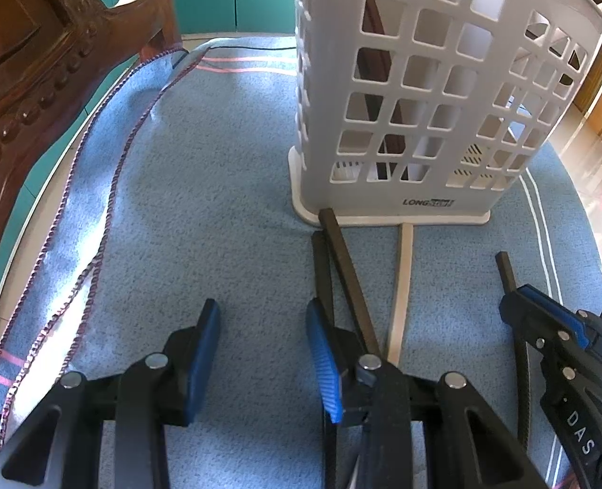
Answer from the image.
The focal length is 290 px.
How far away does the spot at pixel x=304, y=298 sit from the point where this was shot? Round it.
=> 0.13 m
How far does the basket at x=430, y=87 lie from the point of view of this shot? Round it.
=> 0.09 m
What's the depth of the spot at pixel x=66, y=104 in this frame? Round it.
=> 0.09 m
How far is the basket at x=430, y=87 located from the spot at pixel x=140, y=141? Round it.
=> 0.15 m
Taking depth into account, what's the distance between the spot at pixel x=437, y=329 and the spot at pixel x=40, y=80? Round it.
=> 0.22 m
